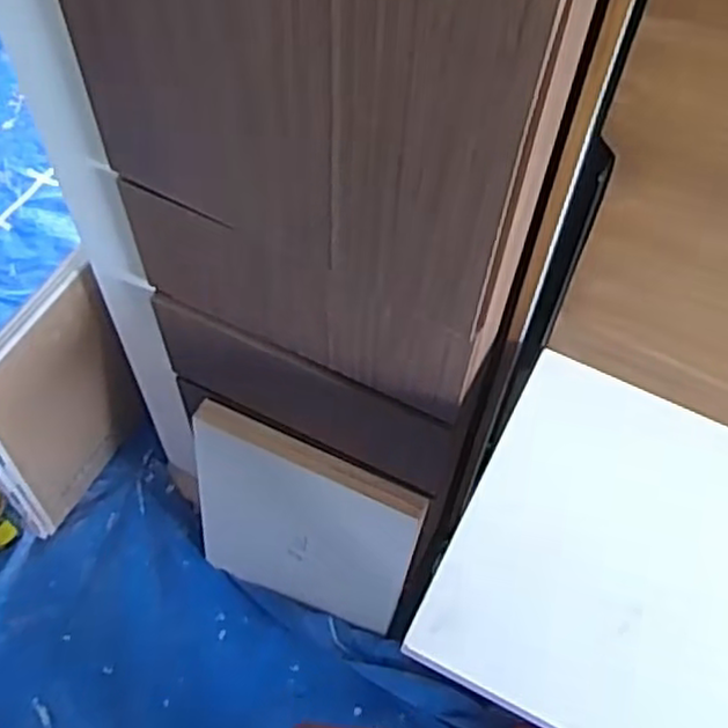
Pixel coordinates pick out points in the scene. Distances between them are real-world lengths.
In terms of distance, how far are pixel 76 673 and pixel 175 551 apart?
0.280 metres

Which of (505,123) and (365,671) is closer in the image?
(505,123)

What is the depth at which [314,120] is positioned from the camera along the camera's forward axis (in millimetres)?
703

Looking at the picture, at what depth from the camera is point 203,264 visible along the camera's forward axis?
102.5 cm

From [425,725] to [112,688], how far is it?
1.902 feet

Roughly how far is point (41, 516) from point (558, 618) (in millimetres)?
1033

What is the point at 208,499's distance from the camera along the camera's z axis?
144.0 cm

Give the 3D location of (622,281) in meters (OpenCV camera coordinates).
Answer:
(0.273, -0.087, 0.844)

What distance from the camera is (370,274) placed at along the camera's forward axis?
829mm

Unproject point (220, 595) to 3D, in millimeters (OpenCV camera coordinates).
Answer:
(-280, 451, 1554)

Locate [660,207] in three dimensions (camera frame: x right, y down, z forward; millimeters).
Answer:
(276, -146, 746)

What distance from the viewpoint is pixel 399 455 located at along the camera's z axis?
1163mm

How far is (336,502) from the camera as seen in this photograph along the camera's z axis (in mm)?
1332

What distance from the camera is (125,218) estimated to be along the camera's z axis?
103.9 centimetres

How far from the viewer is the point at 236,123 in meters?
0.759

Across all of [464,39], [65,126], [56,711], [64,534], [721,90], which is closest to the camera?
[464,39]

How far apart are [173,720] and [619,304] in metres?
1.114

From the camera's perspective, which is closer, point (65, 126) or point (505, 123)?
point (505, 123)

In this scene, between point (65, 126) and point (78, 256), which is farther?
point (78, 256)

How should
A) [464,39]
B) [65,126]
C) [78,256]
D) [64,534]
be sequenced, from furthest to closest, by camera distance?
[64,534] > [78,256] > [65,126] > [464,39]

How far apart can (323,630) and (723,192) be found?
3.656 ft

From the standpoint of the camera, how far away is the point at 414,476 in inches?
46.09

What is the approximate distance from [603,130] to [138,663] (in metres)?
1.267
